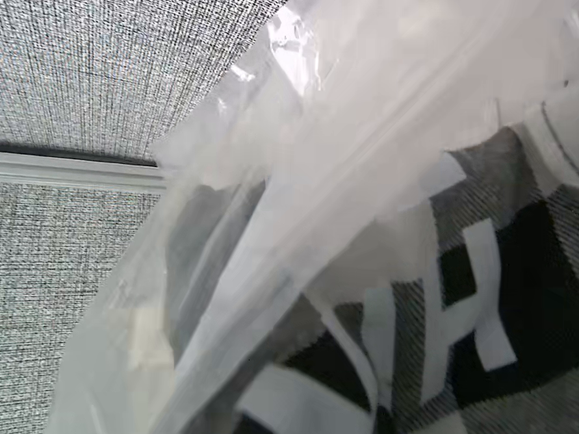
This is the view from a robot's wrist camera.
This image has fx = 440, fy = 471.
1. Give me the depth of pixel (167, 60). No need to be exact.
About 0.52 metres
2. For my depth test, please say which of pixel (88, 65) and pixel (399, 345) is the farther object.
Pixel (88, 65)
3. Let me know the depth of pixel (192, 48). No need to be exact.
About 0.49 metres
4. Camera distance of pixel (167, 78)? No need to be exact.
About 0.56 metres
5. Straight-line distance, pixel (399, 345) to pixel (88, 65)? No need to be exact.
About 0.54 metres
